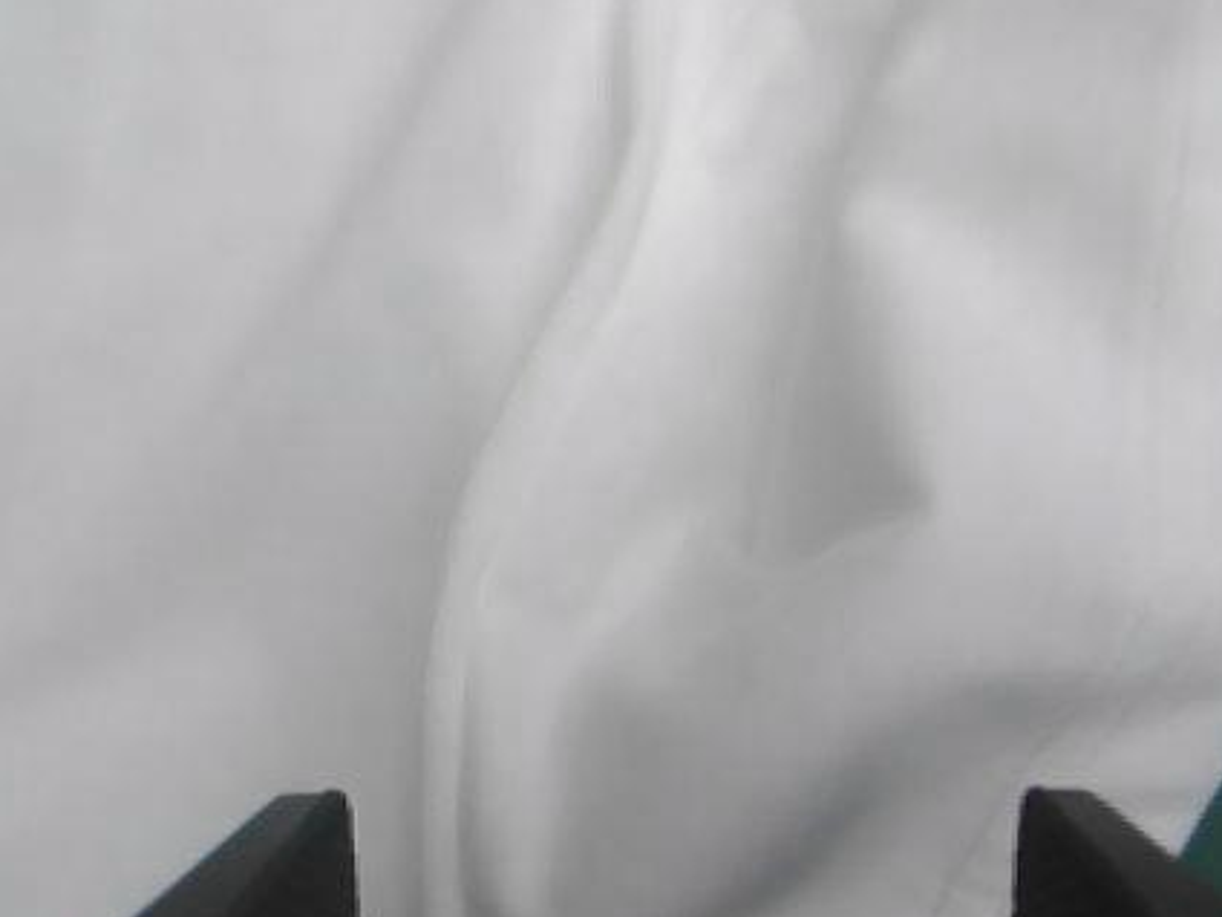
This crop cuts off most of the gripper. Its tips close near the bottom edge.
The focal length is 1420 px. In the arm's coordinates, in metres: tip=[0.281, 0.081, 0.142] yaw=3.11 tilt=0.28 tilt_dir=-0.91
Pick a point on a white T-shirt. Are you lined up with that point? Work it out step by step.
White T-shirt: at (675, 396)
Going straight down, the gripper lands at: (755, 692)
Offset right in the image ≈ -0.011 m
Offset up in the image ≈ 0.038 m
Image right, in the arm's axes = (cos(yaw), sin(yaw)) = (cos(3.11), sin(3.11)) = (-1.000, 0.032)
Image up, in the arm's axes = (-sin(yaw), cos(yaw)) = (-0.032, -1.000)
Move = offset right × image right + offset up × image up = -0.011 × (-1.000, 0.032) + 0.038 × (-0.032, -1.000) = (0.010, -0.038) m
New position = tip + move = (0.281, 0.081) + (0.010, -0.038) = (0.291, 0.043) m
Distance to move = √(0.010² + (-0.038)²) = 0.039 m
Lined up (within 0.02 m)? 0.039 ≥ 0.02, so no
